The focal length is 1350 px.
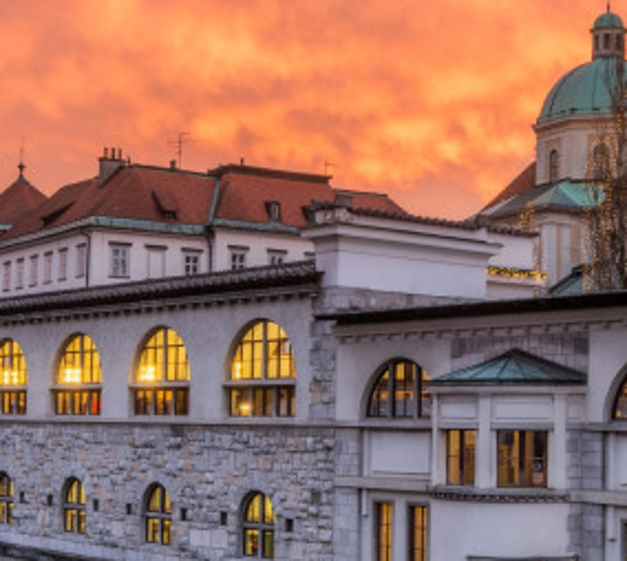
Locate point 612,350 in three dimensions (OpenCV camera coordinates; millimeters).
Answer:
(5686, 1318, 25293)

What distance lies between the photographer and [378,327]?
3015cm

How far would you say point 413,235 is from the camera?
108 ft

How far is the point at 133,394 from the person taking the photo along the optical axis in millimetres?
38424

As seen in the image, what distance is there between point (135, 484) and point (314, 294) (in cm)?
932

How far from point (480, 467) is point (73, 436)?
18.4 m

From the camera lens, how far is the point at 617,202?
55146 mm

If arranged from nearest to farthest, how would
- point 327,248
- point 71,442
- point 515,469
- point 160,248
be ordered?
1. point 515,469
2. point 327,248
3. point 71,442
4. point 160,248

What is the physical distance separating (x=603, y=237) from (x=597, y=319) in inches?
1356

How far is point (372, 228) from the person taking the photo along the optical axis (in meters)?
32.1

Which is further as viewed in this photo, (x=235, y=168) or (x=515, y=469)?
(x=235, y=168)

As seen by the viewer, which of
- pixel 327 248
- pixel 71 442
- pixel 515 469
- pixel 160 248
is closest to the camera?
pixel 515 469

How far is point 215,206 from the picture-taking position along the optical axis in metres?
67.3

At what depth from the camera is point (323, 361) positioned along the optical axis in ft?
104

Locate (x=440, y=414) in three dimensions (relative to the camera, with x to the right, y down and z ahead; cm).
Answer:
(250, 263, 2645)

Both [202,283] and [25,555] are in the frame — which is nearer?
[202,283]

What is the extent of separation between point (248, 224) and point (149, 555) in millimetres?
31163

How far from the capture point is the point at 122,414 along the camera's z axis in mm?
38653

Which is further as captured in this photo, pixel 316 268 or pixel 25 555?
pixel 25 555

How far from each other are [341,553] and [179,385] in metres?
7.99

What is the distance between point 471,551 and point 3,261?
51.9 m

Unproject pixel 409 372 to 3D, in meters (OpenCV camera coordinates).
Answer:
(2.14, 2.04, 29.94)

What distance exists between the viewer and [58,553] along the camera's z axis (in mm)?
40757
